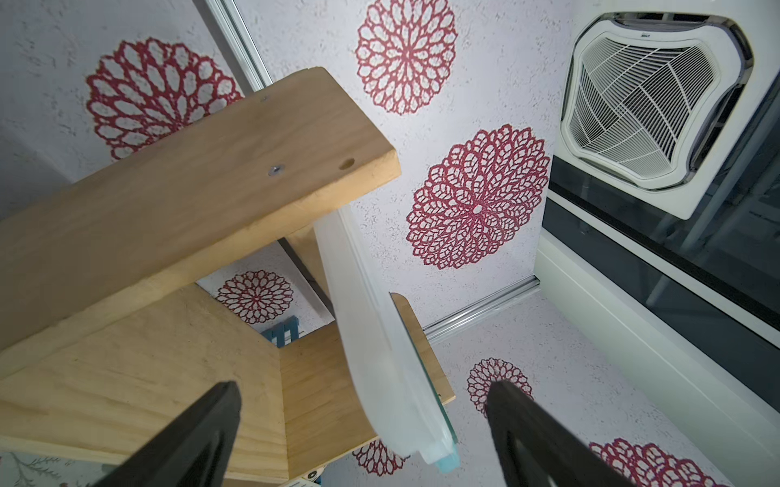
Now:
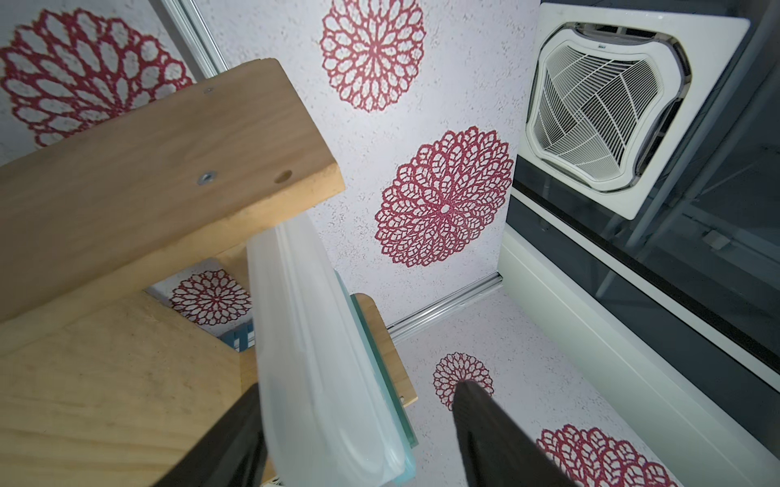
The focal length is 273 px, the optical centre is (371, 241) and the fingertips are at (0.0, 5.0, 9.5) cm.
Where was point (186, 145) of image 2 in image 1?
[253, 145]
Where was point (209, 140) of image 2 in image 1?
[272, 139]
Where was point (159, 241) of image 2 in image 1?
[245, 220]
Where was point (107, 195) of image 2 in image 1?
[190, 189]
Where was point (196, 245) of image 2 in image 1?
[273, 225]
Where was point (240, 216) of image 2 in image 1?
[311, 198]
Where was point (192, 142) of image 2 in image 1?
[258, 142]
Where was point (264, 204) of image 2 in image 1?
[332, 187]
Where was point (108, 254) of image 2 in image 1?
[201, 232]
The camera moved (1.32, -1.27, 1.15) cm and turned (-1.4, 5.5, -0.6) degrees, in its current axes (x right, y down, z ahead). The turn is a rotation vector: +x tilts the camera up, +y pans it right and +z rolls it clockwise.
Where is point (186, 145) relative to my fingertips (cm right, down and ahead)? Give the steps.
In image 1: (253, 145)
Lens distortion: small
Corrected for the turn = (253, 145) rotated by (1.4, -5.5, 0.6) degrees = (220, 131)
Disparity in x = 220 - 186 = 34 px
Pixels from centre = 220 - 371 = -151 px
Depth = (focal length · move right - pixels from centre · move ahead) / disparity = (273 · 1.32 - (-151) · 1.15) / 34 = (360.36 - (-173.65)) / 34 = 534.01 / 34 = 15.7 cm
Right of the camera ≈ -10.6 cm
Down from the camera ≈ -5.2 cm
Offset = (right, down, depth) - fingertips = (-10.6, -5.2, 15.7) - (0.0, 5.0, 9.5) = (-10.6, -10.2, 6.2) cm
Between the fingers? no
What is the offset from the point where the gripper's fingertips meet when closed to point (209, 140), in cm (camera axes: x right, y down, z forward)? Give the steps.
In image 1: (272, 139)
Lens distortion: small
Corrected for the turn = (272, 139) rotated by (1.4, -5.5, 0.6) degrees = (241, 126)
Disparity in x = 241 - 209 = 32 px
Pixels from centre = 241 - 371 = -130 px
Depth = (focal length · move right - pixels from centre · move ahead) / disparity = (273 · 1.32 - (-130) · 1.15) / 32 = (360.36 - (-149.5)) / 32 = 509.86 / 32 = 15.9 cm
Right of the camera ≈ -9.4 cm
Down from the camera ≈ -5.5 cm
Offset = (right, down, depth) - fingertips = (-9.4, -5.5, 15.9) - (0.0, 5.0, 9.5) = (-9.4, -10.5, 6.4) cm
Between the fingers? no
